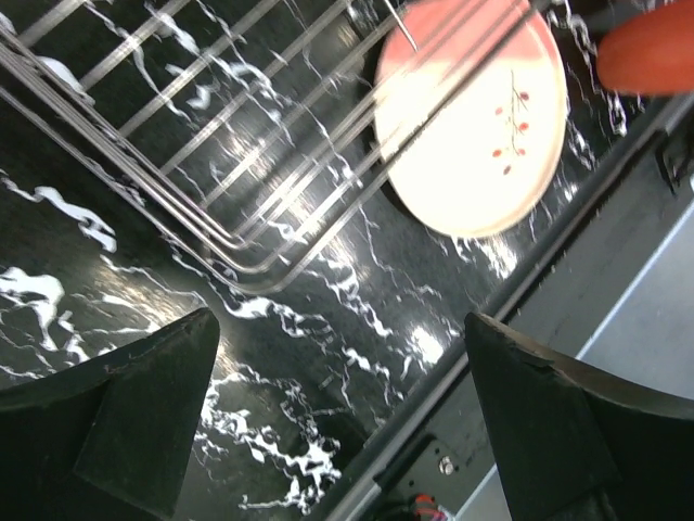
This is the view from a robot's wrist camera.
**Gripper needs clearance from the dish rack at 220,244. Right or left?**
Right

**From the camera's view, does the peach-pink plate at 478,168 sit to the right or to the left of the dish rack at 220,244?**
Right

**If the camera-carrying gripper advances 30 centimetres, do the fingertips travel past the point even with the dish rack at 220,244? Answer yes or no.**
Yes

